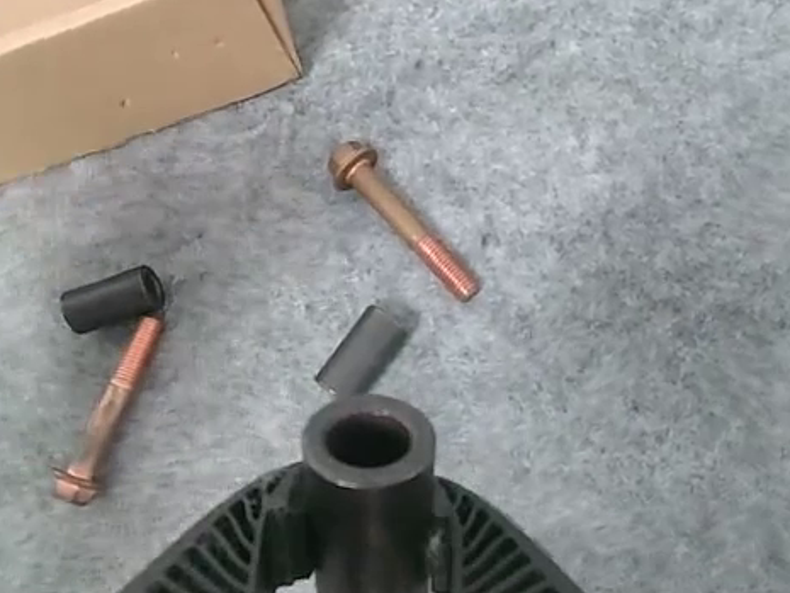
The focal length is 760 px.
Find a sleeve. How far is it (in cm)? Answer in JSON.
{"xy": [112, 299], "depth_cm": 29.0}
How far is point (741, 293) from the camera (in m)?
0.269
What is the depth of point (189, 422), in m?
0.292
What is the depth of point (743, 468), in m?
0.257
